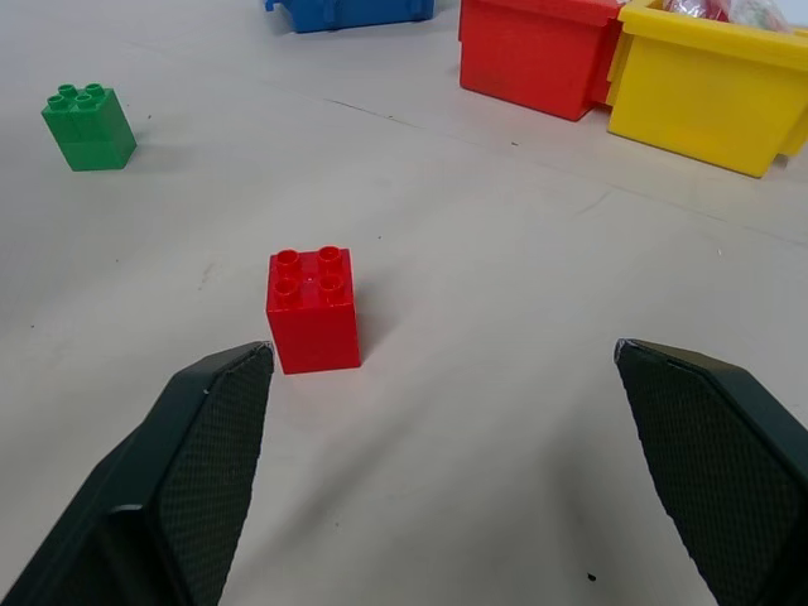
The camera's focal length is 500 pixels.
The longest measurement of the red cube at (312, 311) is around 4.3cm.
The breadth of the red cube at (312, 311) is about 2.8cm.
The physical width of the green cube at (87, 125) comes out to 3.9cm.
The Euclidean distance from the red cube at (312, 311) to the green cube at (87, 125) measures 20.4cm.
